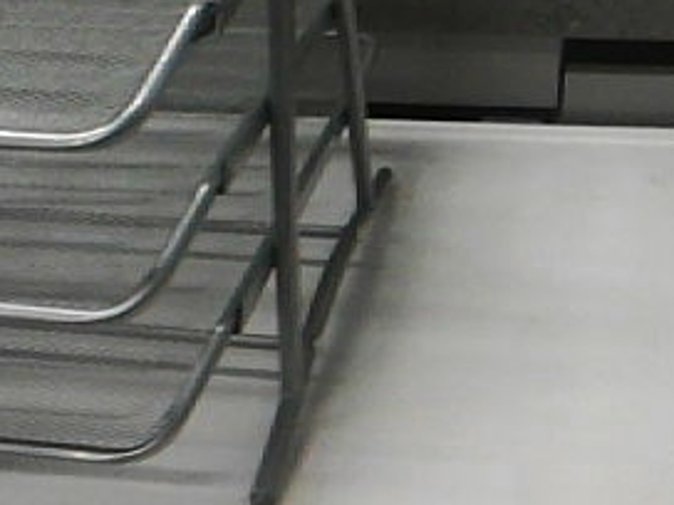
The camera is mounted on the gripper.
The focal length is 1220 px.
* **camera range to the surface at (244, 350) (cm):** 57
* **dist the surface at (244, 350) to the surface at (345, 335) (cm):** 5
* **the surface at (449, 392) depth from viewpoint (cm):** 53
